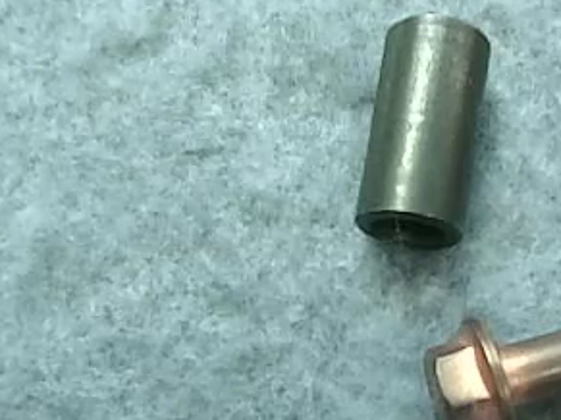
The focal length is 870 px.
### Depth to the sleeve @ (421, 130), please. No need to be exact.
0.14 metres.

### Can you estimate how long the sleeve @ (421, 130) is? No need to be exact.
0.04 metres.

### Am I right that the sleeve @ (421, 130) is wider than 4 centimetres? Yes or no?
No.

